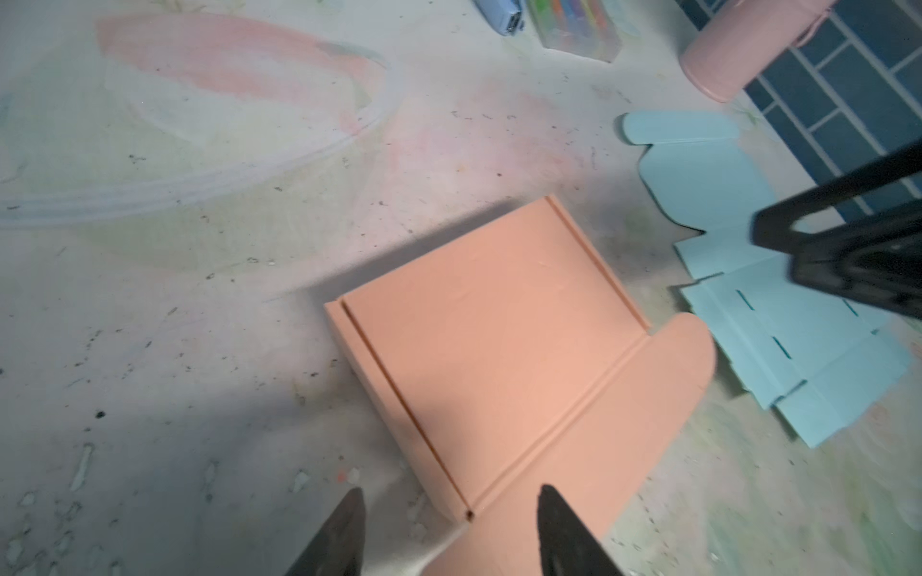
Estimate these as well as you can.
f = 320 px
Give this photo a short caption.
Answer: Folding paper boxes on a stained tabletop
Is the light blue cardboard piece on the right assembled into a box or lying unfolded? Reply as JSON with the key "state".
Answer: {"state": "unfolded"}
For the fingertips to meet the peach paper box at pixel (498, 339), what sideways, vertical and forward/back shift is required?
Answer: Right by 2.7 centimetres, then up by 0.5 centimetres, then forward by 7.7 centimetres
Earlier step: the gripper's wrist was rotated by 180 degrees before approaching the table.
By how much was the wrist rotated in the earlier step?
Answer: The wrist was rotated by 180 degrees.
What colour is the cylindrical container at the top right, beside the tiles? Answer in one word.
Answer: Pink
